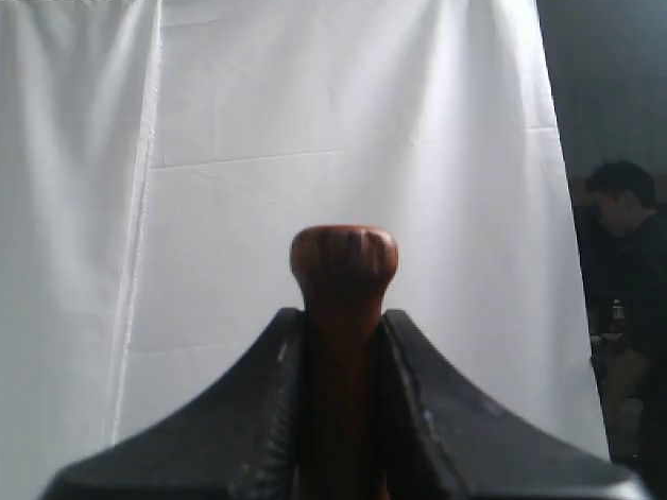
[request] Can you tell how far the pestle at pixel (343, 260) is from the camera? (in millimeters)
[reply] 105 mm
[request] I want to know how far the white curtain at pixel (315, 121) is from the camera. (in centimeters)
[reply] 73.3 cm
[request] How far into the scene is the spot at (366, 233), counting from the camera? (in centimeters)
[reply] 10.6 cm
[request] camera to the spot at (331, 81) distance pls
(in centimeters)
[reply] 74.1 cm
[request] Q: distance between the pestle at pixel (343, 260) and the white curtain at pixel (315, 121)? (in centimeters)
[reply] 65.5 cm
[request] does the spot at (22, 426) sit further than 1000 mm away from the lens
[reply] no
